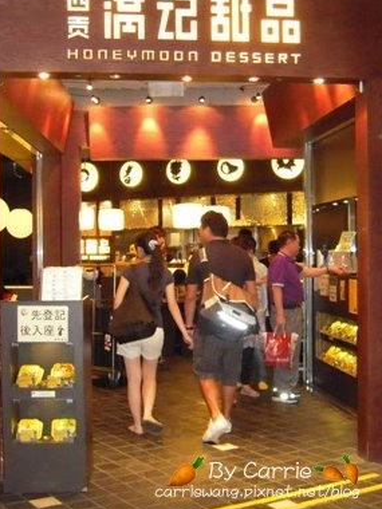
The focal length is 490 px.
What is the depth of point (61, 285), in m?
2.995
